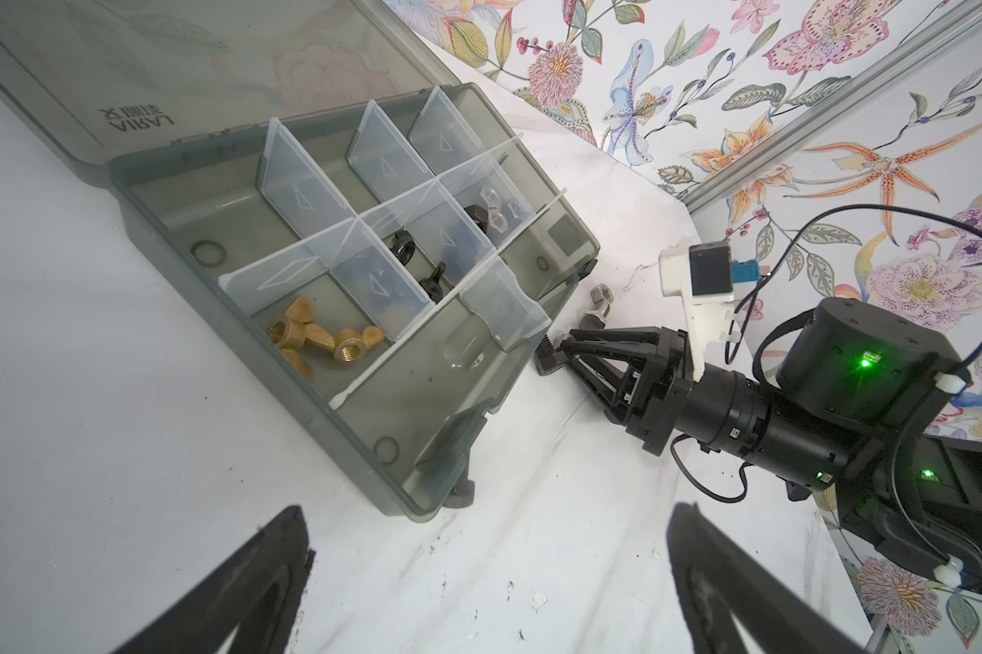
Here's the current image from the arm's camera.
(1) If we only count the gripper's forward direction, how far is the grey organizer box @ 263,210 from the fingertips, in cm? Reply in plain English.
Solution: Something like 17.2 cm.
(2) Relative to the gripper, how far over to the left or right is the grey organizer box @ 263,210, in cm? Reply in plain English.
Solution: 13.8 cm to the left, approximately.
